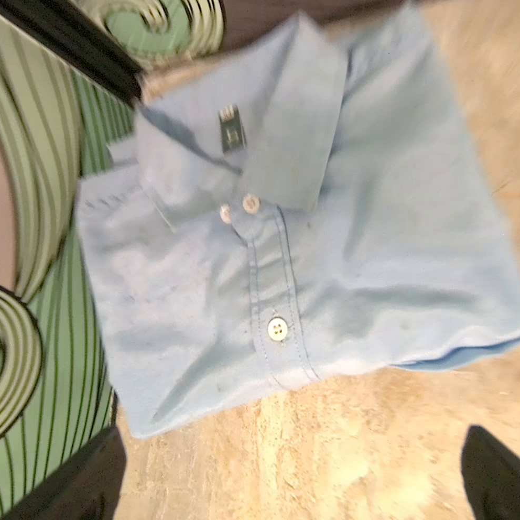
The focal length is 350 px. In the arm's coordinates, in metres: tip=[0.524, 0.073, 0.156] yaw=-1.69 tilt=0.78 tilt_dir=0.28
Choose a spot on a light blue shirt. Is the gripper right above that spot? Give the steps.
Light blue shirt: pixel (286, 242)
Where the gripper would land: (369, 378)
Offset right in the image: about -0.038 m
Offset up in the image: about 0.076 m
Image right, in the arm's axes = (cos(yaw), sin(yaw)) = (cos(-1.69), sin(-1.69)) = (-0.119, -0.993)
Image up, in the arm's axes = (-sin(yaw), cos(yaw)) = (0.993, -0.119)
Move = offset right * image right + offset up * image up = -0.038 * (-0.119, -0.993) + 0.076 * (0.993, -0.119) = (0.080, 0.029) m
Target = tip + move = (0.524, 0.073) + (0.080, 0.029) = (0.604, 0.102) m
Length of the move = sqrt(0.080^2 + 0.029^2) = 0.085 m
Lined up (within 0.02 m)? 0.085 >= 0.02, so no
